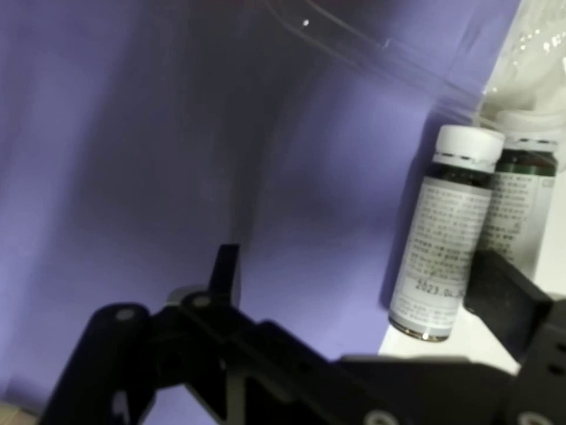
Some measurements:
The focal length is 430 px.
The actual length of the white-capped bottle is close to 0.081m.
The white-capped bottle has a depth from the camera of 0.159m.
